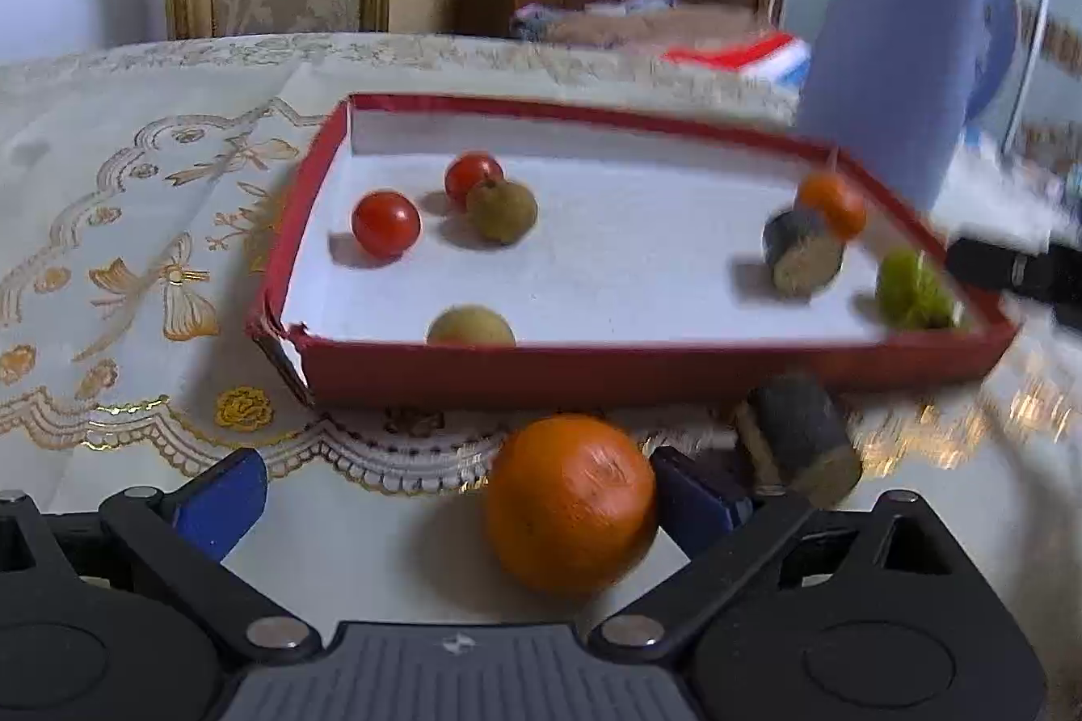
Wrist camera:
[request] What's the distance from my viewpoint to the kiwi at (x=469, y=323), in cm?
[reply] ~17.8 cm
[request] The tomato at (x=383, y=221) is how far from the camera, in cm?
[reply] ~23.4 cm
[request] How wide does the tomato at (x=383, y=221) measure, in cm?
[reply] ~2.7 cm
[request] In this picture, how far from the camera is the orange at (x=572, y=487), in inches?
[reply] ~4.5 in
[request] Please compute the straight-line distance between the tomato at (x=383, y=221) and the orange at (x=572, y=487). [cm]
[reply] ~14.6 cm
